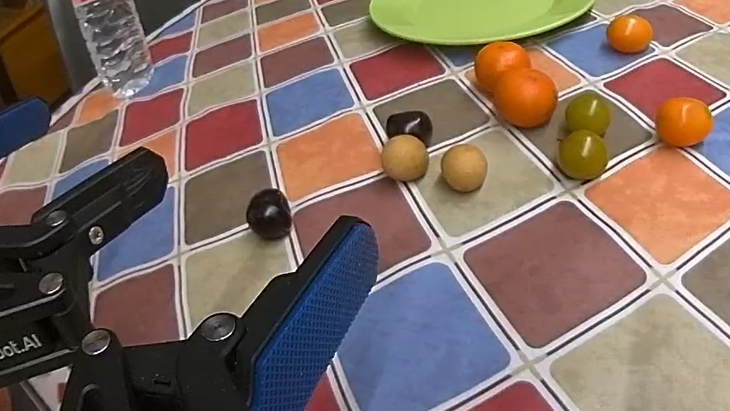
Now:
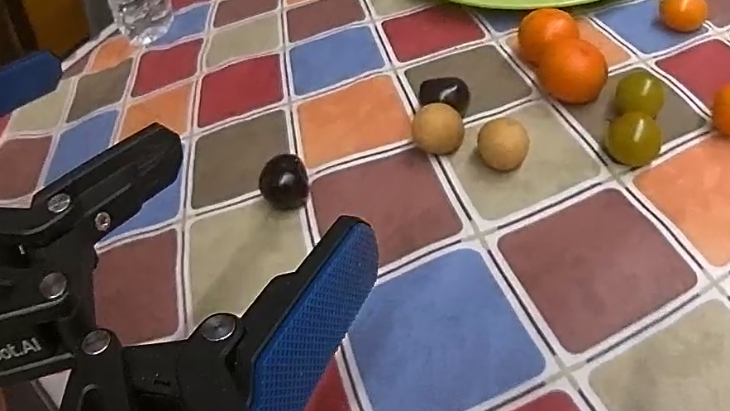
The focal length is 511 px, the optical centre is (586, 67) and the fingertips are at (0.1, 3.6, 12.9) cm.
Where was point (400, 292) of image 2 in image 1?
[378, 305]
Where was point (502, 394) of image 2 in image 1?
[473, 387]
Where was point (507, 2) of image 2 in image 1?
[463, 38]
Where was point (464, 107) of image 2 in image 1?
[427, 138]
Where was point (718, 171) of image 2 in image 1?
[663, 179]
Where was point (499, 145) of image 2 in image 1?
[459, 170]
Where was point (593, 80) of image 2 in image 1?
[543, 105]
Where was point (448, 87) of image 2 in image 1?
[412, 120]
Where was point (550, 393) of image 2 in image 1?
[515, 384]
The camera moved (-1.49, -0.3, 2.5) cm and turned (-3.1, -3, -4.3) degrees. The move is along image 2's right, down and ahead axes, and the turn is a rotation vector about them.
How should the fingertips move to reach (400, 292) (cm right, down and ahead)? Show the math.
Match in image 1: (378, 305)
Lens distortion: too large to triangulate
Depth ≈ 19.1 cm
Right of the camera ≈ -7.9 cm
Down from the camera ≈ 9.5 cm
From the fingertips = (right, down, depth) − fingertips = (-7.9, 9.5, 19.1) − (0.1, 3.6, 12.9) = (-8.0, 5.9, 6.2) cm
If I closed now, would that point be between the fingertips? no
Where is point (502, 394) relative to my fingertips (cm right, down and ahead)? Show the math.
Match in image 1: (473, 387)
Lens distortion: significant, but it mostly cancels in the depth
Without the rotation = (473, 387) rotated by (3.1, 3, 4.3) degrees = (482, 339)
Disparity in y = 339 − 394 = -55 px
Pixels from centre = 339 − 67 = 272 px
Depth = (focal length × move down − pixels from centre × move ahead) / disparity = (511 × (-0.3) − 272 × 2.5) / (-55) = (-153.3 − 680) / (-55) = -833.3 / (-55) = 15.2 cm
Right of the camera ≈ -3.0 cm
Down from the camera ≈ 11.5 cm
From the fingertips = (right, down, depth) − fingertips = (-3.0, 11.5, 15.2) − (0.1, 3.6, 12.9) = (-3.1, 7.9, 2.3) cm
If I closed now, would that point be between the fingertips? no
